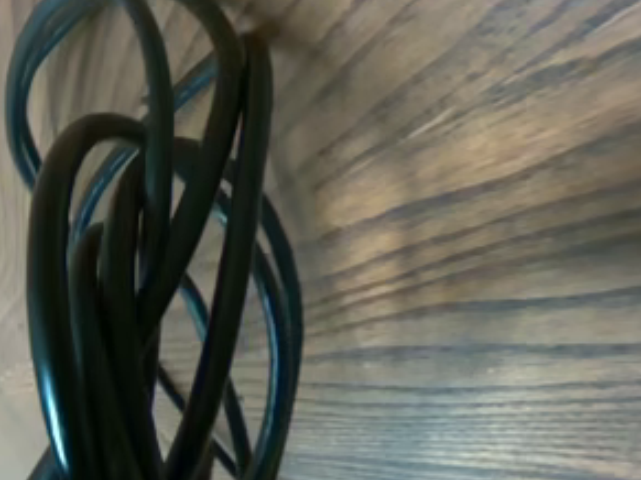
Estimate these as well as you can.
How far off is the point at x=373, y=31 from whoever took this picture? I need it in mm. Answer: About 120 mm.
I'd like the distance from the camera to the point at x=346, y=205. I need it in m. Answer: About 0.150 m.
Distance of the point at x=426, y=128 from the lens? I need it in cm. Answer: About 12.2 cm.
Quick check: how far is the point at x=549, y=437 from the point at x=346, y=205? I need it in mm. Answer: About 61 mm.
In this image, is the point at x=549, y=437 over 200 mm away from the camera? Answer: No.
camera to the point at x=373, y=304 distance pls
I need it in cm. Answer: About 16.1 cm.
